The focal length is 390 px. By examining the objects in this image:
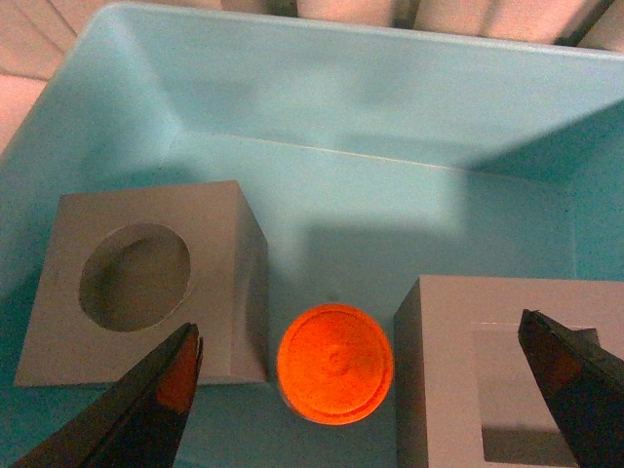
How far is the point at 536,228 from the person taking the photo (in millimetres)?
260

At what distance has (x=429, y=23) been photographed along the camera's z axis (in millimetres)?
204

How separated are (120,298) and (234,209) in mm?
67

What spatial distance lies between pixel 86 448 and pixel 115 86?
0.774ft

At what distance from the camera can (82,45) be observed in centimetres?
21.3

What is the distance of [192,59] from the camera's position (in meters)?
0.25

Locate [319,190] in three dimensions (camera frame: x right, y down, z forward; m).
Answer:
(0.005, -0.035, 0.283)

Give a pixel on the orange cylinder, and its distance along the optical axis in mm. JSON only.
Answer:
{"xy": [336, 363], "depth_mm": 159}

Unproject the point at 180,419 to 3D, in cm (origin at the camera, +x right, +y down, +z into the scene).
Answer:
(-3.0, 4.2, 8.9)

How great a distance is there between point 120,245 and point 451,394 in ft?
0.54

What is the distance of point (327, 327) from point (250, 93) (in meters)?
0.17

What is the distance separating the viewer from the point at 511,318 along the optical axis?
158 millimetres

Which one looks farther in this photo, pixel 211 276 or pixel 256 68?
pixel 256 68

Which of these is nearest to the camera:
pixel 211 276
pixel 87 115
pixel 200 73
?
pixel 211 276

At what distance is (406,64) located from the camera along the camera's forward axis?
0.21 metres

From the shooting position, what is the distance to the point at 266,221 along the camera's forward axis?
27.6cm

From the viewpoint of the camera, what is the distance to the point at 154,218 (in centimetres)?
18.8

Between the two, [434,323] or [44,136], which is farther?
[44,136]
